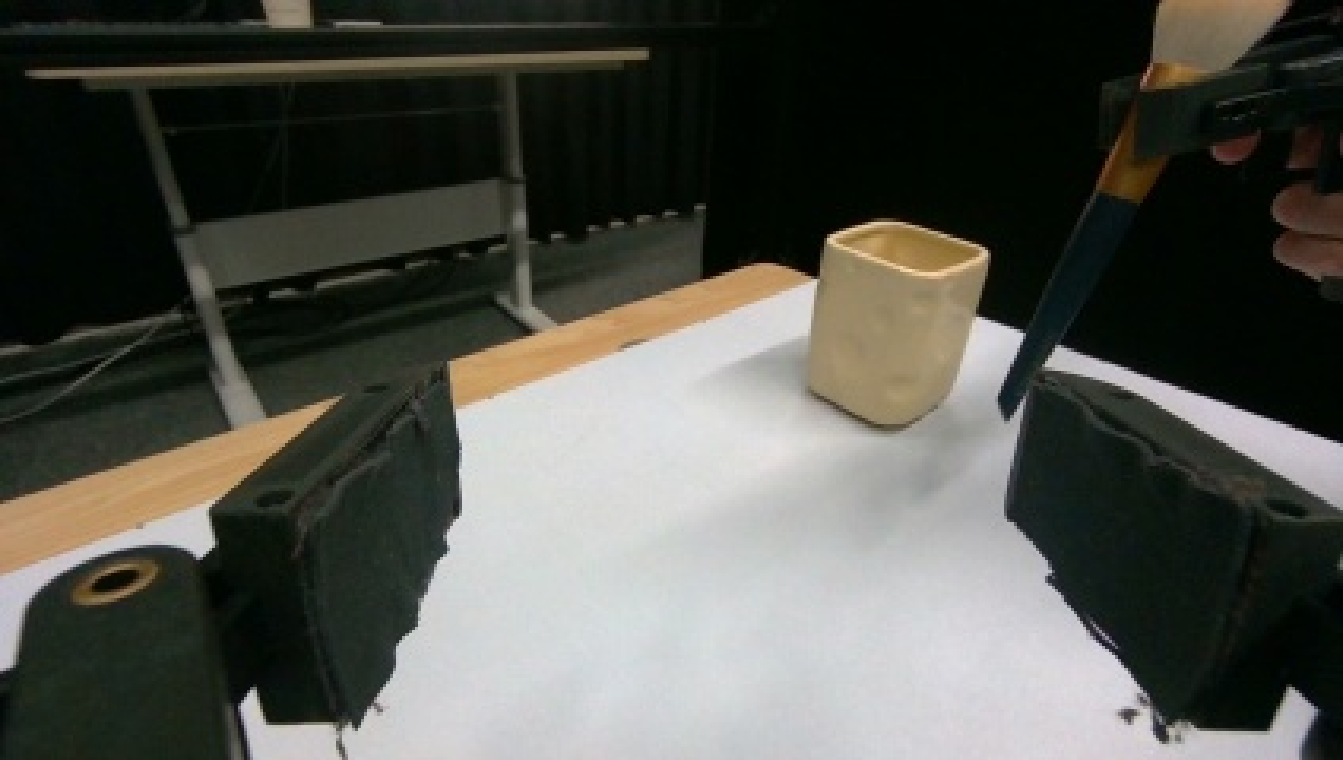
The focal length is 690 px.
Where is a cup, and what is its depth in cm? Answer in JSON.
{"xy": [901, 273], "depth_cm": 39.4}
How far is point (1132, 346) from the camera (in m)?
0.913
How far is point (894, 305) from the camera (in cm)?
40.4
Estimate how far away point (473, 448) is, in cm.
41.3
